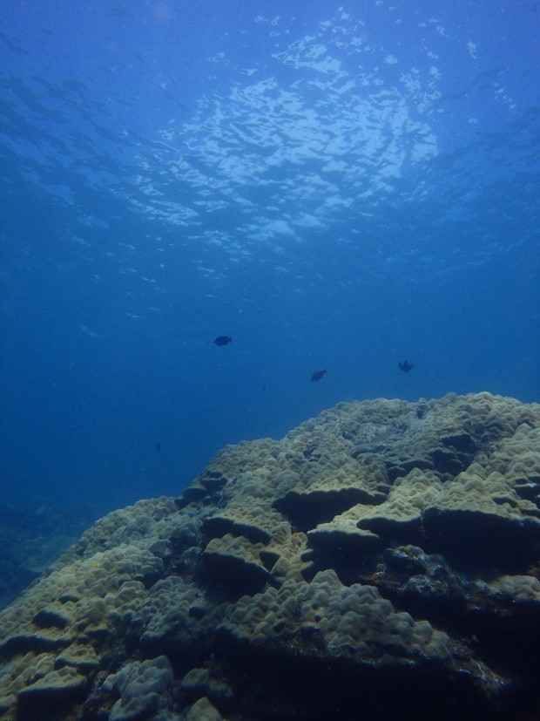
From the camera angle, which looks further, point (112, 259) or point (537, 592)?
point (112, 259)

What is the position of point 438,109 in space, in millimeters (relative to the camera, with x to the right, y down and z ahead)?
(9301, -13843, 21578)

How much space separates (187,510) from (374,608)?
5.44 metres

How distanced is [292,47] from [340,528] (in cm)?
2075

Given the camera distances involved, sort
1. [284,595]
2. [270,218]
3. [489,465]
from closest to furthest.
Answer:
[284,595]
[489,465]
[270,218]

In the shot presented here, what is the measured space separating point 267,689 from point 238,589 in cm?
125

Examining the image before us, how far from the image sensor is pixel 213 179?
25.6 m

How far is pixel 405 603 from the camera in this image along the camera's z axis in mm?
4430

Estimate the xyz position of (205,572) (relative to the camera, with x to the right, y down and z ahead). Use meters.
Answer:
(-0.96, 3.13, 5.78)

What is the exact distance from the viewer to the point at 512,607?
4012 millimetres

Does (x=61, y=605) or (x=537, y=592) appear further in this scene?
(x=61, y=605)

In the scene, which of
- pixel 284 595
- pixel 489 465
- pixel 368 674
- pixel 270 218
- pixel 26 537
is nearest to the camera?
pixel 368 674

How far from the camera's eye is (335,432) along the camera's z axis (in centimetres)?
896

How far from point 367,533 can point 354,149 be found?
24.4m

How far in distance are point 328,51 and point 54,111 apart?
1400cm

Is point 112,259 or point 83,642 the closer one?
point 83,642

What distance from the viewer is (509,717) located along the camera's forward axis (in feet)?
11.8

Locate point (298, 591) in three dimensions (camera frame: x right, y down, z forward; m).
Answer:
(0.35, 2.82, 4.77)

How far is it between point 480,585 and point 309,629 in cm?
192

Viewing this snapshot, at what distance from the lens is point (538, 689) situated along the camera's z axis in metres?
3.72

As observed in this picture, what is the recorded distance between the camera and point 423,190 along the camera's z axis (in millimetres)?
28906

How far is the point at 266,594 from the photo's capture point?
4863mm

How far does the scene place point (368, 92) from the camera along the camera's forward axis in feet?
65.8
